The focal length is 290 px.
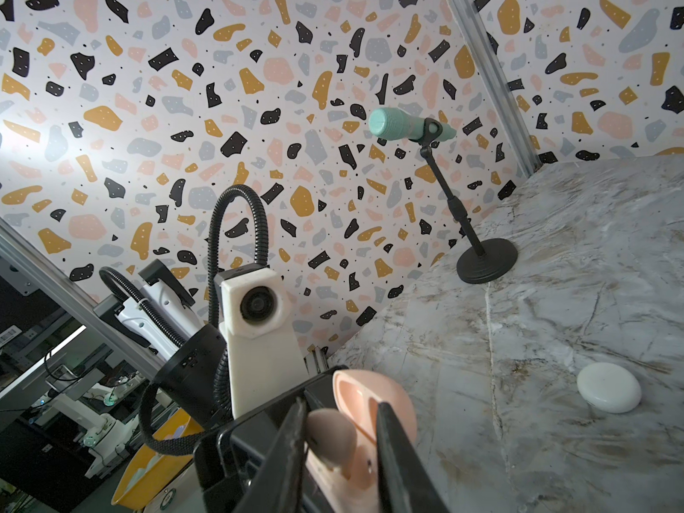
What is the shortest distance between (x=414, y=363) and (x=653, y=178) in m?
0.497

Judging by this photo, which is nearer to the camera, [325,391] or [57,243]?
[325,391]

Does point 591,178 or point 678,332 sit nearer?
point 678,332

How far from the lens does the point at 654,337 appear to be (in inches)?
12.55

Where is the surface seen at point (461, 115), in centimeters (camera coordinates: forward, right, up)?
(72.3, 30.2, 33.3)

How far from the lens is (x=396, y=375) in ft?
1.673

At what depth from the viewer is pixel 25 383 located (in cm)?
65.6

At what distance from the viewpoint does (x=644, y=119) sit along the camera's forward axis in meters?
0.519

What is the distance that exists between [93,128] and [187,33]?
25.7 centimetres

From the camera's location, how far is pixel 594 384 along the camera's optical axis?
0.303m

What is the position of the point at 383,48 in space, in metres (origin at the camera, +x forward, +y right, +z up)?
(0.656, 0.096, 0.447)

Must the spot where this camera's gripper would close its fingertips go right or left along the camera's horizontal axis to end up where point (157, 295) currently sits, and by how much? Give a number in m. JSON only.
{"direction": "left", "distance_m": 0.222}

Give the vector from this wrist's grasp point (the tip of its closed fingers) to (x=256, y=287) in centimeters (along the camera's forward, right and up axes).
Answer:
(6.6, -4.7, 3.3)

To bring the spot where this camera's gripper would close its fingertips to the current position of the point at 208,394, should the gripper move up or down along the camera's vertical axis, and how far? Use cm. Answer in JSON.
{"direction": "down", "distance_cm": 5.3}

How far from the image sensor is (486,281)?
1.784 ft

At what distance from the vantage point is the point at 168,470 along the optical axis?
69.8 cm

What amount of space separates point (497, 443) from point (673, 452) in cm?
14.3

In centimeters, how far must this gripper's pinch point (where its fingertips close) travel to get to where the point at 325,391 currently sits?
7.6

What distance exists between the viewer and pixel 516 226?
61.4 cm

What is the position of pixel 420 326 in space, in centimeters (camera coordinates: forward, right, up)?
(56.8, 15.5, -12.9)

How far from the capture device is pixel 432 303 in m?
0.595

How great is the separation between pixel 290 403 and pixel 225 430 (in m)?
0.036

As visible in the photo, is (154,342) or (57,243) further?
(57,243)

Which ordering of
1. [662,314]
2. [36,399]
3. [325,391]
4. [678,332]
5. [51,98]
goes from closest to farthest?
1. [325,391]
2. [678,332]
3. [662,314]
4. [51,98]
5. [36,399]

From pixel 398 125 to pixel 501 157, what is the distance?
0.477m

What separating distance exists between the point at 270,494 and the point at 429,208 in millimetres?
752

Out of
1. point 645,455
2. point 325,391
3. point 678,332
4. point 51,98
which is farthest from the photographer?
point 51,98
